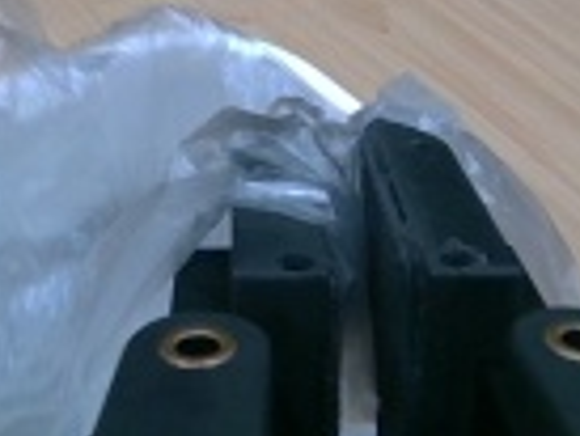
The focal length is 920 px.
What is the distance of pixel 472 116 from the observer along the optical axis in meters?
0.458

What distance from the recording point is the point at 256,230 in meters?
0.091

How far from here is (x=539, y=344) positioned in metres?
0.073

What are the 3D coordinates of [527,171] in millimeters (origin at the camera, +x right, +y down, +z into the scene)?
(110, -23, 434)

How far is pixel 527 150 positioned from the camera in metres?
0.445

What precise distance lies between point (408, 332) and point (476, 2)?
1.565ft

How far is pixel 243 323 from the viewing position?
7.7 centimetres

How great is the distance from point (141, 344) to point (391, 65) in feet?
1.374

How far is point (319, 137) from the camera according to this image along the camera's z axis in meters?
0.130

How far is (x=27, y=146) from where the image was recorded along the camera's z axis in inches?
7.10

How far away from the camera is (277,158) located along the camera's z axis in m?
0.124

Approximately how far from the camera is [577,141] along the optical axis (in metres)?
0.455

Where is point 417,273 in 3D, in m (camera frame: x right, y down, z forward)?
(0.011, 0.005, 0.082)

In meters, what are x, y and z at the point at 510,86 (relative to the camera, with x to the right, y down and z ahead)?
(0.114, -0.069, 0.478)
